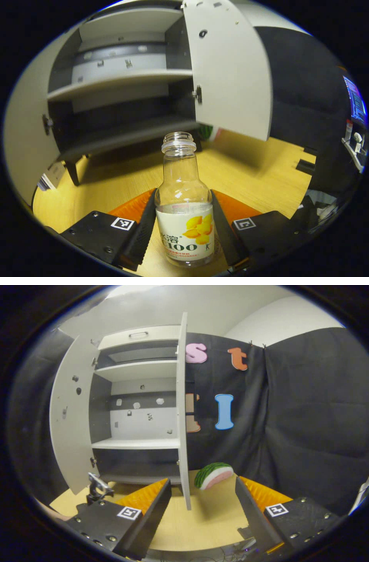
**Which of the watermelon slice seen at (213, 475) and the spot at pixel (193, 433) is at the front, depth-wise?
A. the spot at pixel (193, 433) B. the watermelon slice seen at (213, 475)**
B

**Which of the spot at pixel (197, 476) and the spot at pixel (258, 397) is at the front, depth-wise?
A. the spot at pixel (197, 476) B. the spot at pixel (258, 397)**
A

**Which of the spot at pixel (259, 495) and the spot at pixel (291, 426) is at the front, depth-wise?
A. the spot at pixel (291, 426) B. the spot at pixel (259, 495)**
B

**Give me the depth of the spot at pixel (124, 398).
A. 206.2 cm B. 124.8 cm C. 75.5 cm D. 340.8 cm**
C

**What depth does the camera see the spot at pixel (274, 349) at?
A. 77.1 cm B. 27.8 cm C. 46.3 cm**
A

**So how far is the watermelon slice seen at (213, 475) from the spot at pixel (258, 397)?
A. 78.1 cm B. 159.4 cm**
A

